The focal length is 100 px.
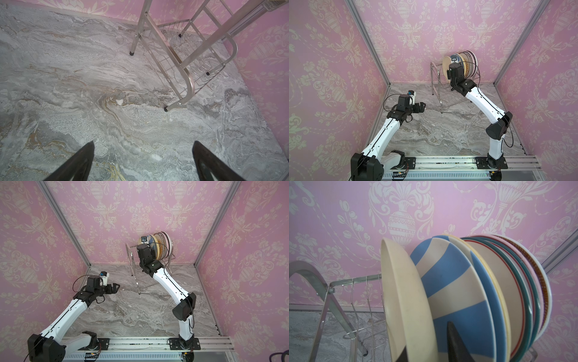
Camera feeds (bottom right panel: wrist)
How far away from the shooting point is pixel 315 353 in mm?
125

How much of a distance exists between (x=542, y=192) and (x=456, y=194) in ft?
0.80

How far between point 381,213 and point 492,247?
11.55 inches

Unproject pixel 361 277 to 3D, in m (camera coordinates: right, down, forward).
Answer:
(-0.154, 0.017, 0.213)

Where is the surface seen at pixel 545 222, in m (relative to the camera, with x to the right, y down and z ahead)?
(0.369, -0.145, 0.333)

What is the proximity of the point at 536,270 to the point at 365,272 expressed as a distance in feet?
1.57

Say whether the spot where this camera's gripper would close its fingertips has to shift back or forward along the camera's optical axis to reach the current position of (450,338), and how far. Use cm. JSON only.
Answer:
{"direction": "back", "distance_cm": 2.0}

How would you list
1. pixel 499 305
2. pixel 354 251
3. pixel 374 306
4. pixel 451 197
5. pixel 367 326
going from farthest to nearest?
1. pixel 374 306
2. pixel 367 326
3. pixel 354 251
4. pixel 451 197
5. pixel 499 305

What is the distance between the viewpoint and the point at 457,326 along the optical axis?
98 millimetres

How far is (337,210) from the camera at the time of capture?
26.9cm

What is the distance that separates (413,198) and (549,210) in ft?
1.35

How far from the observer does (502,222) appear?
1.060 feet

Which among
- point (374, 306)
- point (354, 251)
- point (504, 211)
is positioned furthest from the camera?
point (374, 306)

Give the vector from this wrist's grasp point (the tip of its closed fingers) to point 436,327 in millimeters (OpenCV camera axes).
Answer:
(4, 12, 23)

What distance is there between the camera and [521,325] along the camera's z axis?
11.0 cm

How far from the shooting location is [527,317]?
0.10 m

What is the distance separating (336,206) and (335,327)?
1.406 ft

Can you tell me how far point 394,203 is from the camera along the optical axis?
27.0 centimetres

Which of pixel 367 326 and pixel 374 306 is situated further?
pixel 374 306

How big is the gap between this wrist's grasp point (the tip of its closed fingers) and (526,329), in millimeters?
97

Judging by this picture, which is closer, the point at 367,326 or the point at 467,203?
the point at 467,203

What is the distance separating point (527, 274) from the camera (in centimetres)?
12.2

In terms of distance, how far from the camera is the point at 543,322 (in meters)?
0.13

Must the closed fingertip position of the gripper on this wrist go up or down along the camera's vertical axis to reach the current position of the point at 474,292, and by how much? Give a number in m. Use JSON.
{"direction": "up", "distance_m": 0.032}

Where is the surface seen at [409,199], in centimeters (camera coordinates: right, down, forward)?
(-6.4, -17.3, 26.8)

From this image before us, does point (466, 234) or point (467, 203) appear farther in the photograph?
point (466, 234)

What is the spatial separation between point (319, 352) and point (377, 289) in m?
0.25
